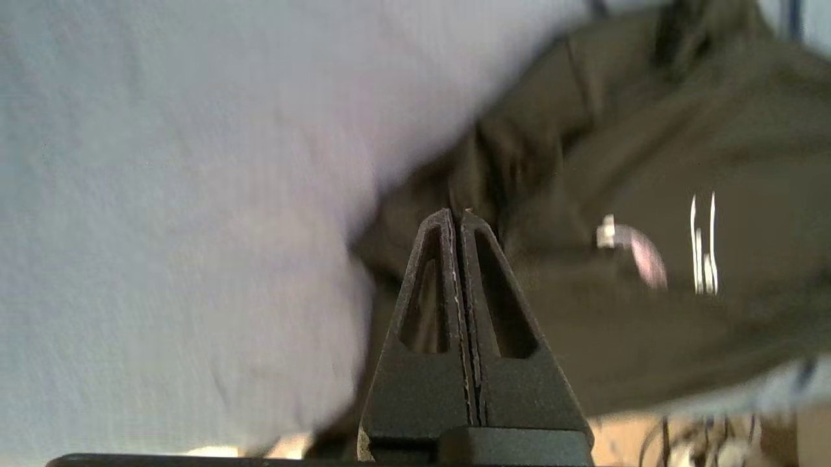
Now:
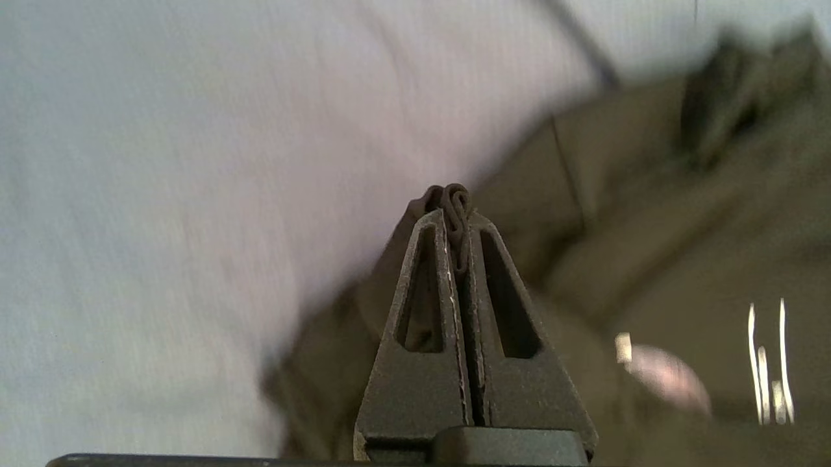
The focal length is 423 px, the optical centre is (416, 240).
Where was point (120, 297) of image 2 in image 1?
[227, 173]
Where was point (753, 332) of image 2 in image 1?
[694, 217]
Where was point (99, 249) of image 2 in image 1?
[205, 130]
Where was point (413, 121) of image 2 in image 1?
[453, 34]
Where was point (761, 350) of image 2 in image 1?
[698, 230]
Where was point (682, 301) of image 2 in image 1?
[652, 188]
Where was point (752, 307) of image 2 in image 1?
[694, 198]
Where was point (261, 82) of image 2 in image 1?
out of view
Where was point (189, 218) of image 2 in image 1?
[279, 107]
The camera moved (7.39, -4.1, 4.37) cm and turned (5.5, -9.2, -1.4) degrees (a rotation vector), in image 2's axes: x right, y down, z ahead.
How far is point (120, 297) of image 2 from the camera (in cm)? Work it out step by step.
Match in image 1: (227, 173)
Lens distortion: small
Corrected for the turn = (227, 173) rotated by (-5.5, 9.2, 1.4) degrees = (306, 213)
Disparity in x = 306 - 120 = 186 px
Pixels from centre = 306 - 416 = -110 px
Depth = (focal length * move right - pixels from centre * move ahead) / disparity = (423 * 7.39 - (-110) * 4.37) / 186 = (3125.97 - (-480.7)) / 186 = 3606.67 / 186 = 19.4 cm
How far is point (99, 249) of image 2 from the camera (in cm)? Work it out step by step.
Match in image 1: (205, 130)
Lens distortion: small
Corrected for the turn = (205, 130) rotated by (-5.5, 9.2, 1.4) degrees = (289, 174)
Disparity in x = 289 - 99 = 190 px
Pixels from centre = 289 - 416 = -127 px
Depth = (focal length * move right - pixels from centre * move ahead) / disparity = (423 * 7.39 - (-127) * 4.37) / 190 = (3125.97 - (-554.99)) / 190 = 3680.96 / 190 = 19.4 cm
